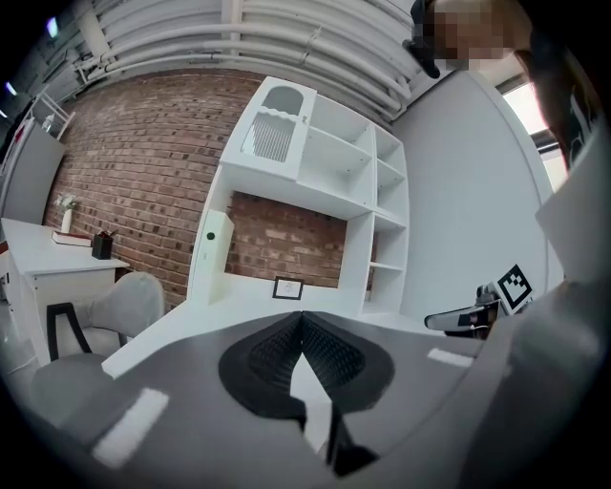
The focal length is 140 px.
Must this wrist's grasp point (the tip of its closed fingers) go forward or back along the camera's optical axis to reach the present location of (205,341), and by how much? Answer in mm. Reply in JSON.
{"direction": "back", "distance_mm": 53}

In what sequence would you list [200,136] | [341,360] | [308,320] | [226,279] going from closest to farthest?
1. [341,360]
2. [308,320]
3. [226,279]
4. [200,136]

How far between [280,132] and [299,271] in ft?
2.394

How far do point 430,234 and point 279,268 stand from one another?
3.702 ft

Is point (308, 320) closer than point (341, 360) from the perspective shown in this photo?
No

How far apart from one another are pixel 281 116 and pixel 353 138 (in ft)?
2.037

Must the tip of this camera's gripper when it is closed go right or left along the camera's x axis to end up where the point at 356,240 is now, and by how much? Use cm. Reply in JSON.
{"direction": "right", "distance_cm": 28.5}

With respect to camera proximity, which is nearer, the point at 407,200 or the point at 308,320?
the point at 308,320

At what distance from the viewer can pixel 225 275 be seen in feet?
2.120

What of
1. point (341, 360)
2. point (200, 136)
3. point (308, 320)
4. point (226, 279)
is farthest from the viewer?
point (200, 136)

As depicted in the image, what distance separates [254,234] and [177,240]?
1.457ft

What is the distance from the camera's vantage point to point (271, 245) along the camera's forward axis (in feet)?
2.645

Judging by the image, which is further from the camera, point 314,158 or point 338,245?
point 338,245

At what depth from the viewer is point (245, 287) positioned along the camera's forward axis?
0.670 meters

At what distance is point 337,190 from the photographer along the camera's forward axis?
2.901ft

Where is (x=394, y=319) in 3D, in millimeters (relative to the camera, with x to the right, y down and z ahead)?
(457, 386, 587)

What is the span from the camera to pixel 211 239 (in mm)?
421

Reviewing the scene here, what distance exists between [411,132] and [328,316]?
1926 millimetres

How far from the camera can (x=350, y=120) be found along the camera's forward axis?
2.494 ft

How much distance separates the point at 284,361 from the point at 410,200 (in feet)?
4.846

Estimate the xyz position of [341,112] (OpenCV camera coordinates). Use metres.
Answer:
(0.248, -0.818, 0.713)

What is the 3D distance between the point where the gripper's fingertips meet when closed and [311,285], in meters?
0.786

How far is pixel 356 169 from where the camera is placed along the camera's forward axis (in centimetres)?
82.8

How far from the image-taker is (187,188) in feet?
2.221

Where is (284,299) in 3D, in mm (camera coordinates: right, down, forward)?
(-92, 295, 697)

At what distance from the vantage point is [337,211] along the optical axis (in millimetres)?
764

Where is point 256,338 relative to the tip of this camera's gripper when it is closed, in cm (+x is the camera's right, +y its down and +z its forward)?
(-3.2, -0.2, -4.4)
